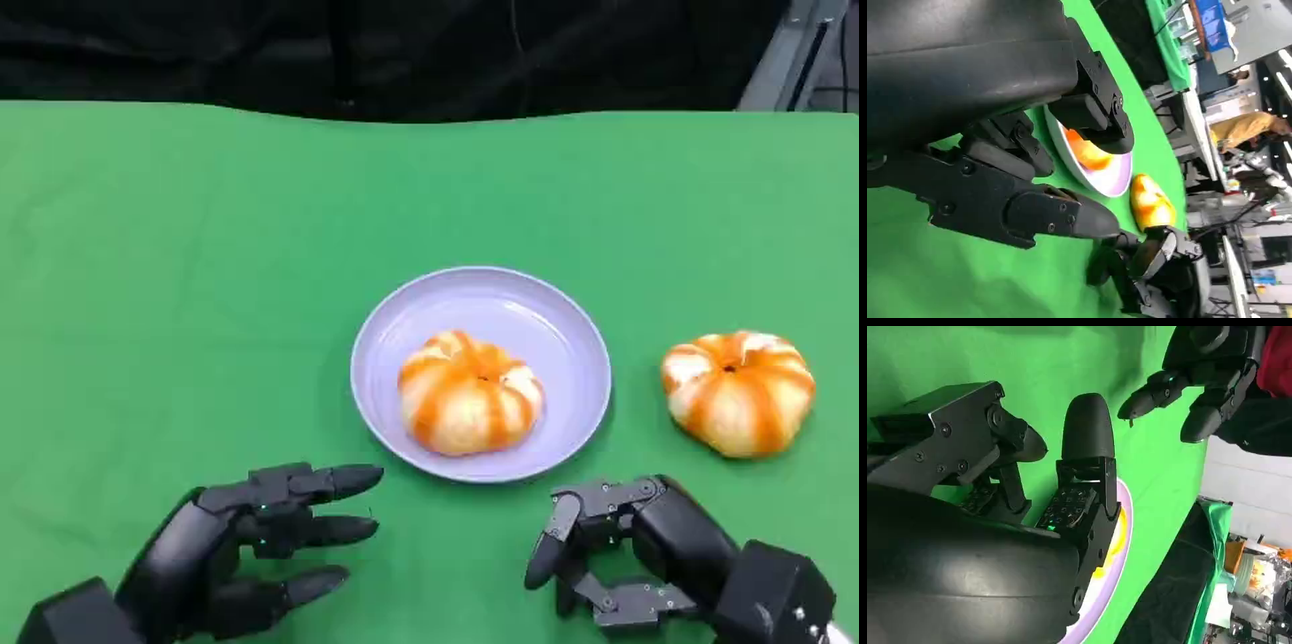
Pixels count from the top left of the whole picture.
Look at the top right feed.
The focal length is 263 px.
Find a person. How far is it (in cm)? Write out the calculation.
Location: (1248, 125)
Opposite edges: (1245, 113), (1253, 139)
Span in the image = sqrt((1253 - 1245)**2 + (139 - 113)**2) = 27 px
Real span ~ 28.2 cm
Depth = focal length * real span / span in the image = 263 * 28.2 / 27 = 274.7 cm
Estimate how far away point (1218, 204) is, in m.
2.565
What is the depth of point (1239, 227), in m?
2.848
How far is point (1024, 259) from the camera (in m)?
0.200
